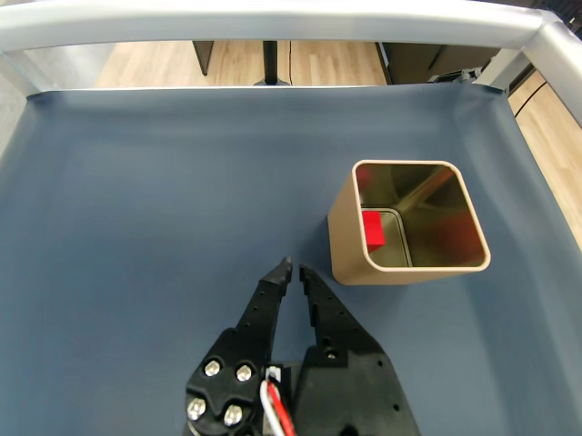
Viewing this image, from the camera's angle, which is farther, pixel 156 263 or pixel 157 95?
pixel 157 95

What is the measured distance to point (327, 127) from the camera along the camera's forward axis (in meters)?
0.285

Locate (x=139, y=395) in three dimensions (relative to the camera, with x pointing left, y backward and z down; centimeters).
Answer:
(11.5, -17.6, 14.1)

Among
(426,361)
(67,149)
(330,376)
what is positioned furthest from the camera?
(67,149)

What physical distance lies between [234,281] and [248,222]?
61mm

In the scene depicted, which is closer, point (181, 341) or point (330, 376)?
point (330, 376)

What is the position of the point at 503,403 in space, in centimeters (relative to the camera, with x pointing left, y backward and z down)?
(-17.8, -17.6, 15.1)

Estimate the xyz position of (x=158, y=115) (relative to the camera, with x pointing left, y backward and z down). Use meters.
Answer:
(0.162, -0.287, -0.131)

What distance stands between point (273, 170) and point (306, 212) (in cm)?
6.4

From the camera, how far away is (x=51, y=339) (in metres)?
0.188

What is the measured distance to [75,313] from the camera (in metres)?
0.196

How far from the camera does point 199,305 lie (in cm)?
20.2

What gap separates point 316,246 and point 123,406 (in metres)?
0.204

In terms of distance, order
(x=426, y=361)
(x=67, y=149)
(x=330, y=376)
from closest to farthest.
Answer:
1. (x=330, y=376)
2. (x=426, y=361)
3. (x=67, y=149)

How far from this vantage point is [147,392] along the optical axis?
177mm

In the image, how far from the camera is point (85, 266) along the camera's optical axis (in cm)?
21.2

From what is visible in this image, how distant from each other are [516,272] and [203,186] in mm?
331

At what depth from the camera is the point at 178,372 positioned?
183 millimetres

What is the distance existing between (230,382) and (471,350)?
0.734 feet

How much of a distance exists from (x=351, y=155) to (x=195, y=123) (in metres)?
0.199

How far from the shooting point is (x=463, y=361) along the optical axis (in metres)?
0.189

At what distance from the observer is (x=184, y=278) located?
0.691ft
